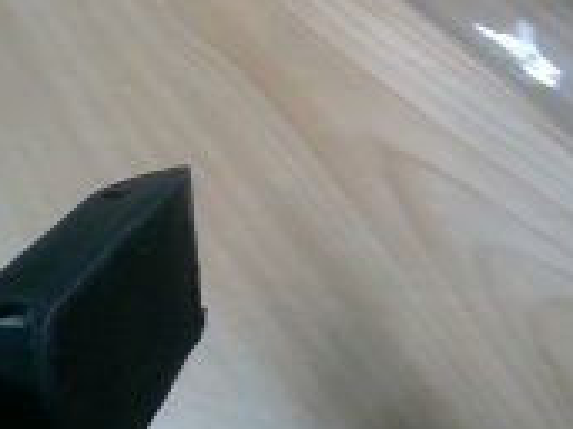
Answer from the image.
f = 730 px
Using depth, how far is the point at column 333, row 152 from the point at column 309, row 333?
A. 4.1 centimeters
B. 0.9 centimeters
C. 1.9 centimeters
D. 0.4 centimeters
A. 4.1 centimeters
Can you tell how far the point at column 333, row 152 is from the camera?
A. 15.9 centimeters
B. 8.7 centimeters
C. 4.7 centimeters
A. 15.9 centimeters
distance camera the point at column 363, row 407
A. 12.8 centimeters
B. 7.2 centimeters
A. 12.8 centimeters
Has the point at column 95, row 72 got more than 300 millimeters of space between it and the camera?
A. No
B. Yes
A. No
